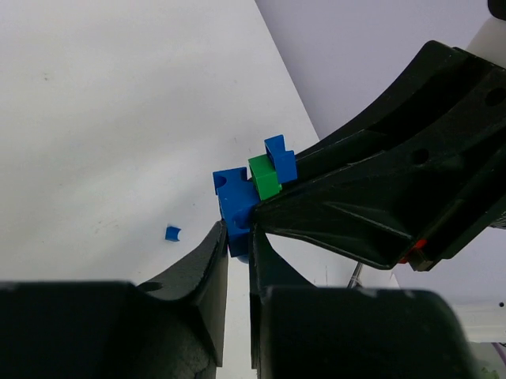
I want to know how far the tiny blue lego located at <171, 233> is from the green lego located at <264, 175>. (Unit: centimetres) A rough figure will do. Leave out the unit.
27

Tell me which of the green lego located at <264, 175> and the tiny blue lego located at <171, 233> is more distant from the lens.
tiny blue lego

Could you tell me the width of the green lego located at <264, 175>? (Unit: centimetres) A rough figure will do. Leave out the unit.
1

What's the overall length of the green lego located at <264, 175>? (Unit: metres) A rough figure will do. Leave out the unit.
0.02

